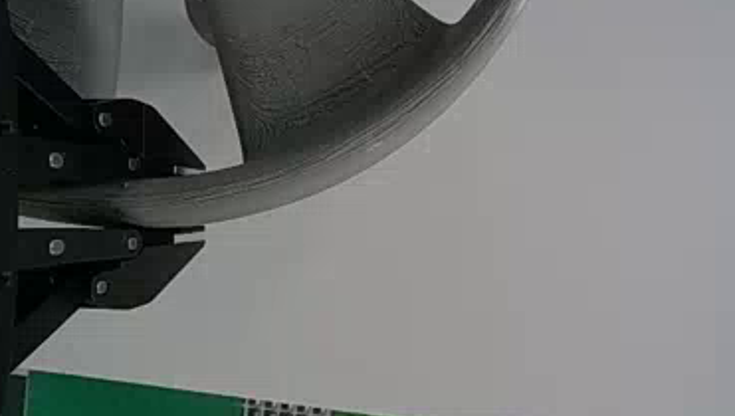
(1) I'd like to know which is nearer the camera: the spot at pixel (436,185) or the spot at pixel (86,161).
Solution: the spot at pixel (86,161)
(2) Please determine how far apart the spot at pixel (417,359) and the spot at pixel (260,216) are. I need it in m.
Solution: 0.171 m
(3) Straight-line distance, the spot at pixel (436,185) to the spot at pixel (452,4) in m?
Solution: 0.140 m
(4) Find the depth of the spot at pixel (452,4). I need it in m.
Solution: 0.327 m
(5) Looking at this photo, what's the depth of the spot at pixel (417,359) in m?
Solution: 0.347 m
(6) Depth estimate for the spot at pixel (260,216), please. I need it in m.
Solution: 0.342 m
(7) the depth at the spot at pixel (440,373) in m?
Solution: 0.348 m
(8) Straight-line distance, the spot at pixel (86,161) to the spot at pixel (278,232) in m?
Solution: 0.238 m
